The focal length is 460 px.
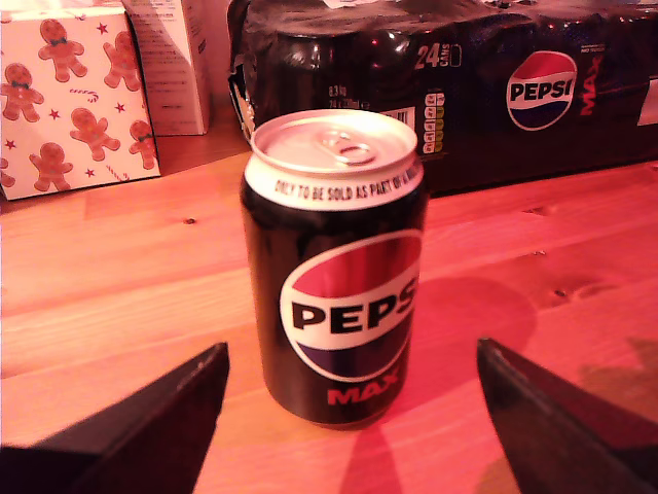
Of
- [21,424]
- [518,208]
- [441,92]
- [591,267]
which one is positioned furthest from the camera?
[518,208]

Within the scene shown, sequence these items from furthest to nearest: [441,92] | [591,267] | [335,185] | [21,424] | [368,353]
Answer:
[441,92] → [591,267] → [21,424] → [368,353] → [335,185]

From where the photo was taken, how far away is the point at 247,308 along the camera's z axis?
255 mm

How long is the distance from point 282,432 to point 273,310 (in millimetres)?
62

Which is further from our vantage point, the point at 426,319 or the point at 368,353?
the point at 426,319

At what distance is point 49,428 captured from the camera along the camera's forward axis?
19.4cm

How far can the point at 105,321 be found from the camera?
0.247m

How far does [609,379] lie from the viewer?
0.213 metres

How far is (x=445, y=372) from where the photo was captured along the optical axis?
21.8cm

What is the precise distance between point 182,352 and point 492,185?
270mm

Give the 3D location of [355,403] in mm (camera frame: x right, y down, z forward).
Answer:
(7, 58, 180)

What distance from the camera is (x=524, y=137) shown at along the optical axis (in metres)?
0.355

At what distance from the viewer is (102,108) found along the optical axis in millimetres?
343

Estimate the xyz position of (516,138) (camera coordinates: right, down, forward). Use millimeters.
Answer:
(137, -86, 353)

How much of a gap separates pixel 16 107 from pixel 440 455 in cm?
34.6

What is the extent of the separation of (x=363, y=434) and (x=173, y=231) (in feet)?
0.656

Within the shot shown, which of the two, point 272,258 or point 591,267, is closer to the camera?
point 272,258

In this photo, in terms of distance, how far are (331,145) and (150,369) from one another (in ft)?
0.468

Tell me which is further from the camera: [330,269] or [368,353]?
[368,353]

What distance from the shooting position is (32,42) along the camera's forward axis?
30.6 centimetres

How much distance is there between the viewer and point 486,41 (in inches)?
12.25

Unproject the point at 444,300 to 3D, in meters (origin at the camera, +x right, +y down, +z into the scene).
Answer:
(0.061, 0.027, 0.260)

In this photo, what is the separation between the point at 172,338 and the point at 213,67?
1.188 feet
